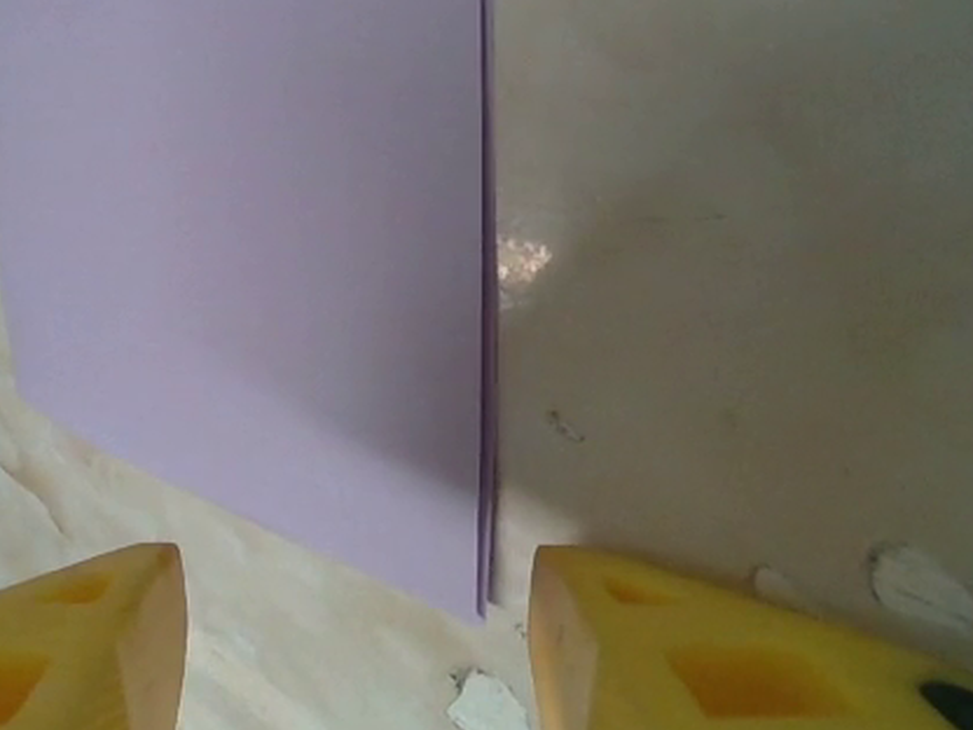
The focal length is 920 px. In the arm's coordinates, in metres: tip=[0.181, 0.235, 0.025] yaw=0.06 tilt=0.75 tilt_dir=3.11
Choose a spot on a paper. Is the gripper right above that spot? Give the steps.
Paper: pixel (225, 94)
Where the gripper would land: (459, 513)
Error right in the image ≈ -0.035 m
Error up in the image ≈ 0.043 m
Image right, in the arm's axes = (cos(yaw), sin(yaw)) = (cos(0.06), sin(0.06)) = (0.998, 0.060)
Image up, in the arm's axes = (-sin(yaw), cos(yaw)) = (-0.060, 0.998)
Move = error right * image right + error up * image up = -0.035 * (0.998, 0.060) + 0.043 * (-0.060, 0.998) = (-0.038, 0.041) m
Goal = tip + move = (0.181, 0.235) + (-0.038, 0.041) = (0.143, 0.276) m
Length of the move = sqrt((-0.038)^2 + 0.041^2) = 0.056 m
Lined up (within 0.02 m)? 0.056 >= 0.02, so no
